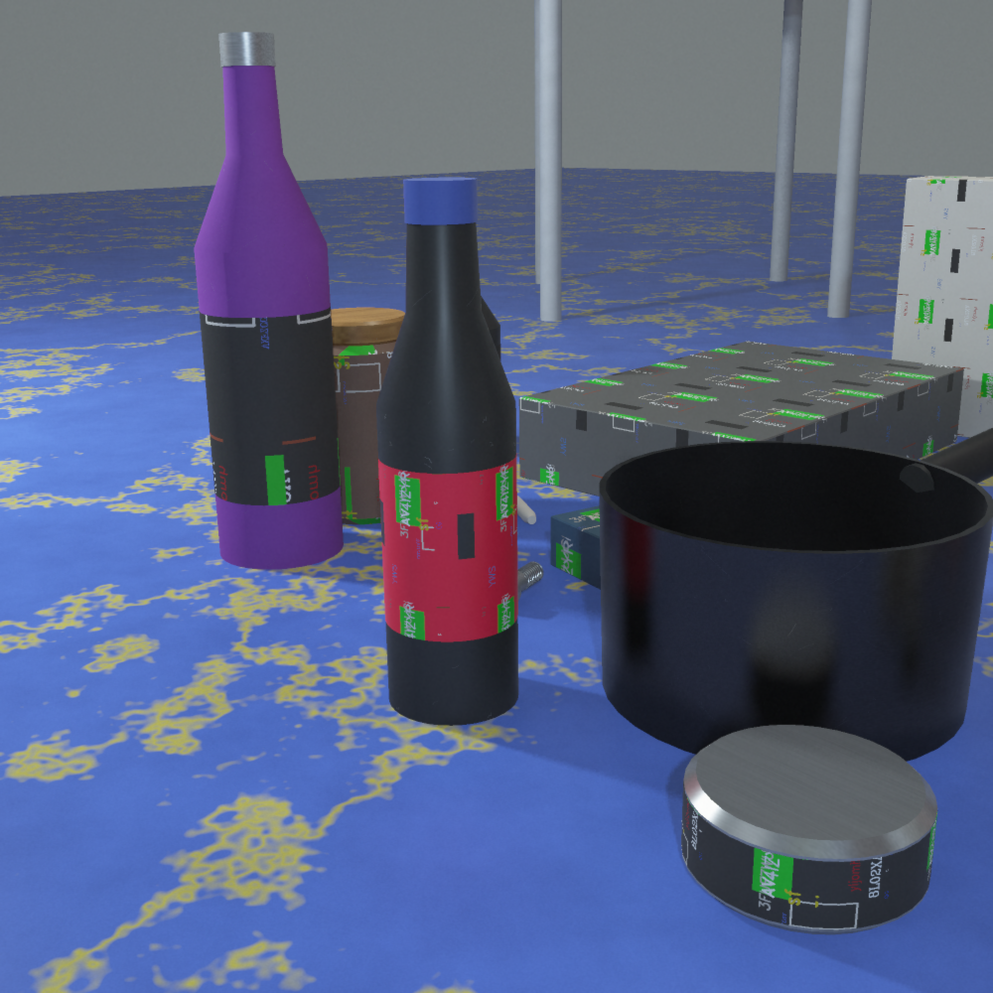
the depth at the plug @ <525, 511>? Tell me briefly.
The depth is 0.797 meters.
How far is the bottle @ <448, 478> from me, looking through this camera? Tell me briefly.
0.500 meters from the camera.
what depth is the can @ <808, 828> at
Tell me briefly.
I'd say 0.390 meters.
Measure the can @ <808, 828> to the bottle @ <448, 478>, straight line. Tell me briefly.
Somewhere around 0.199 meters.
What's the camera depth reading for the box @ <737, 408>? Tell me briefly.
Approximately 0.842 meters.
